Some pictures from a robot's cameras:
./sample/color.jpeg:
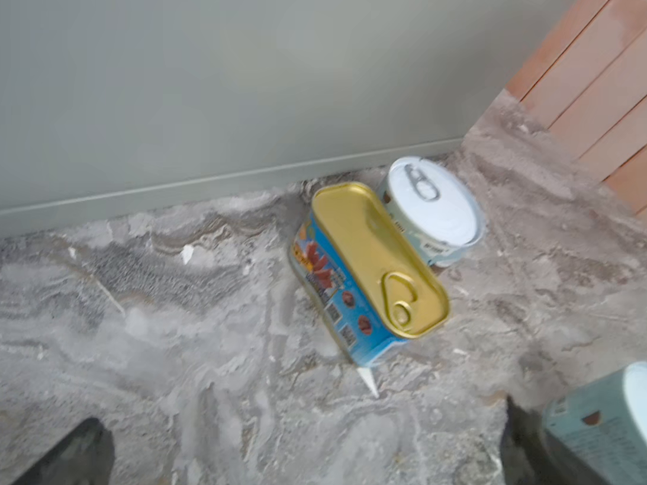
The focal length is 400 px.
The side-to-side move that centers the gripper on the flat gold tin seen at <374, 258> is 1.8 inches to the right.
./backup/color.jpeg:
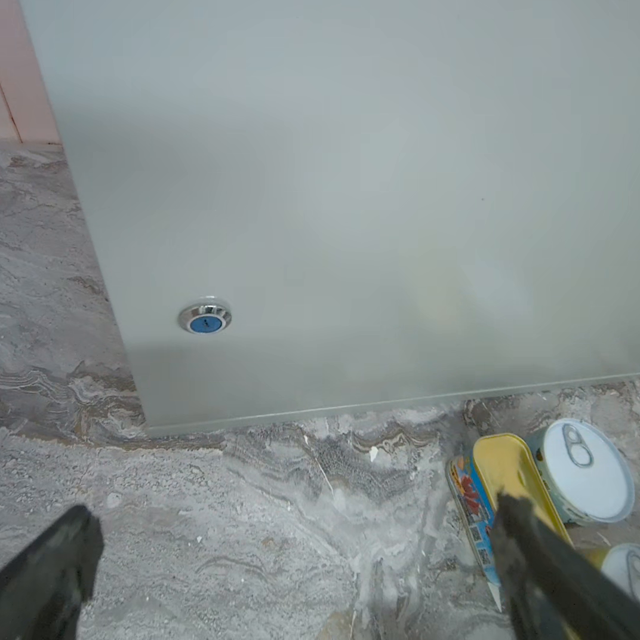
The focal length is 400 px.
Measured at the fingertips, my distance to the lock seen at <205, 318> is 4.8 inches.
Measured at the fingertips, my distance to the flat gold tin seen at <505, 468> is 11.9 inches.
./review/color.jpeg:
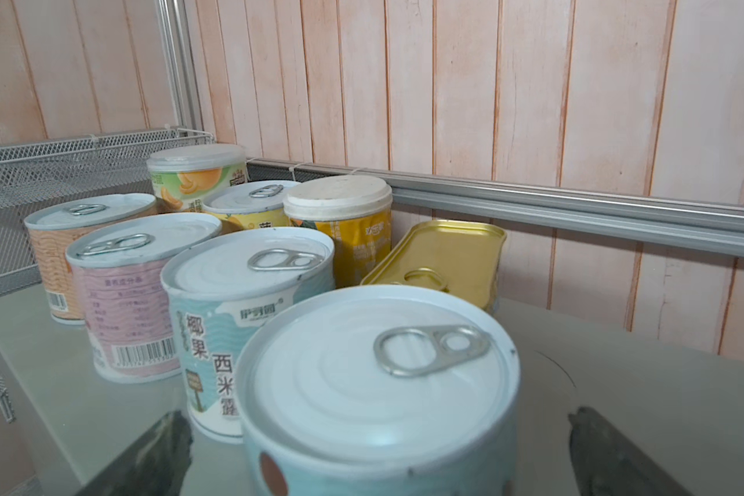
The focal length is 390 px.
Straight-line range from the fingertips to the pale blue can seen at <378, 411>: 0.4 inches.
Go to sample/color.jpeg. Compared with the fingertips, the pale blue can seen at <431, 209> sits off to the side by 3.6 inches to the right.
